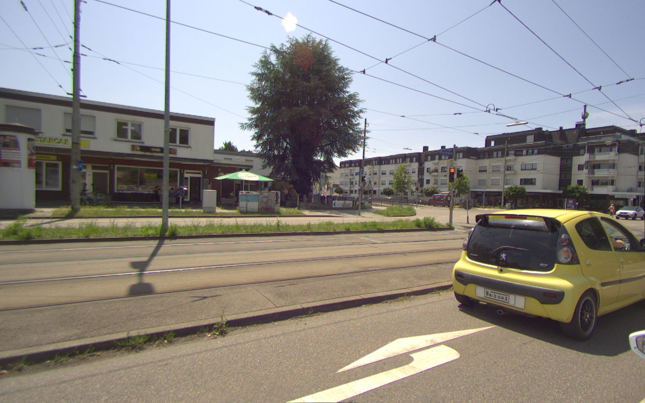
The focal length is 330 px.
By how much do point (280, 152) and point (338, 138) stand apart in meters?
8.36

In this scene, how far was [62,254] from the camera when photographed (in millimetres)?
7033

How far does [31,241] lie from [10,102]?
19.0 metres

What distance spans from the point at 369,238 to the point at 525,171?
65341mm

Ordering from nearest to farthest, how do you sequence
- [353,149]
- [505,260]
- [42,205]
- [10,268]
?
[505,260], [10,268], [42,205], [353,149]

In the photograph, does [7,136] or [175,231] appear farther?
[7,136]

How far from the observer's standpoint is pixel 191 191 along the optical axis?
1288 inches

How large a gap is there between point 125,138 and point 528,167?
67.0 metres

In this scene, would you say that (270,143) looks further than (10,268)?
Yes

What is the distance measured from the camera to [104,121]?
2318 cm

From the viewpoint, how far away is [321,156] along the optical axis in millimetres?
36464

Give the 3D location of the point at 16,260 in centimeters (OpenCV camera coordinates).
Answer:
(-583, 103, 626)

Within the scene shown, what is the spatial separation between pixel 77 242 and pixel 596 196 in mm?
75515

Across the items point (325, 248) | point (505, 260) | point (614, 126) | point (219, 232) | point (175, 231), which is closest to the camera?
point (505, 260)

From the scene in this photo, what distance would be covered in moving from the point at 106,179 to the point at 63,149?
4.01 metres

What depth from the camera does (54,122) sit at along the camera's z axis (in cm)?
2178

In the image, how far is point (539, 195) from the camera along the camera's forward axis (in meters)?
62.3

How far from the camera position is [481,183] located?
72.4 metres

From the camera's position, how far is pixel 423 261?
7744mm

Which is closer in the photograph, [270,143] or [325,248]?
[325,248]

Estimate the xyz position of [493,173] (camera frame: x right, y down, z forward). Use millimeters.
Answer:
(35436, -6063, 69326)

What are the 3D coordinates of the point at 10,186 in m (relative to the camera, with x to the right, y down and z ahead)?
(-14.88, -0.79, 15.66)

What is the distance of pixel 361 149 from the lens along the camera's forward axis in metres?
45.6
